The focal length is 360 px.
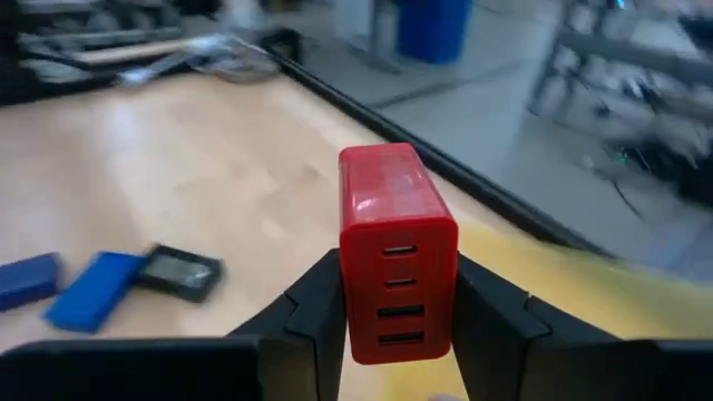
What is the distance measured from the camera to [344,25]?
3.499 metres

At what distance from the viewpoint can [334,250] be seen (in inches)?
4.11

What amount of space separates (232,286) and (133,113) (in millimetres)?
356

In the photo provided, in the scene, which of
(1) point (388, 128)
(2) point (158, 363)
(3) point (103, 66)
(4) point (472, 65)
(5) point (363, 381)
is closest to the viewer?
(2) point (158, 363)

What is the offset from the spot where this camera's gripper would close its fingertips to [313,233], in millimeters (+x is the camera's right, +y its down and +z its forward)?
(-52, 9, 229)

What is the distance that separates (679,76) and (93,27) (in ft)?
10.693

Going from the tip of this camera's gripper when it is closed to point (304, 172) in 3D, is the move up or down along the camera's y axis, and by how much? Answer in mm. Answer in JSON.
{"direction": "up", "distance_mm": 55}

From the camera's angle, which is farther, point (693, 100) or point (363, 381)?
point (693, 100)

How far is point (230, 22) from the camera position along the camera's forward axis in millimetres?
560

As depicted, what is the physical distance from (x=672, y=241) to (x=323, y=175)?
6.136 feet

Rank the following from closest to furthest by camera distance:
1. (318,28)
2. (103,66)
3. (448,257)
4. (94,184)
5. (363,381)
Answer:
(448,257), (363,381), (94,184), (103,66), (318,28)

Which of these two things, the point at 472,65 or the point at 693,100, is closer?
the point at 693,100

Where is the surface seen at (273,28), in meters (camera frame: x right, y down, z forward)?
(-0.159, -0.331, 0.676)

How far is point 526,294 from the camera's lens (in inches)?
2.88

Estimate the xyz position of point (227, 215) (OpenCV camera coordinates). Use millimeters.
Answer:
(-126, 11, 350)

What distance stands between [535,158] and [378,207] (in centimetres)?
224.7

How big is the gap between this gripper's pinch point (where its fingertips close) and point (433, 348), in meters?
0.026

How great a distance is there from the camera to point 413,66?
10.266 feet

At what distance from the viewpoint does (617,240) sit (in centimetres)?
157.7

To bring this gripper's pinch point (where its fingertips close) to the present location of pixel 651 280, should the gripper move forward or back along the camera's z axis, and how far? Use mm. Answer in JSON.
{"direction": "forward", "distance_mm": 120}

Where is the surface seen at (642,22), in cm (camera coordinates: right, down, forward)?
(202.3, -128.7, 253.1)

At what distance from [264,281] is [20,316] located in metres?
0.172

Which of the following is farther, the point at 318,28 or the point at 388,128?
the point at 318,28

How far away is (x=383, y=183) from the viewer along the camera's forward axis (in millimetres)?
98

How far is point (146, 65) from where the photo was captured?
1.936 ft

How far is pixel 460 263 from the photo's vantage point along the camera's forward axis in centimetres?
9.3

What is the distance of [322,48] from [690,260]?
120.34 inches
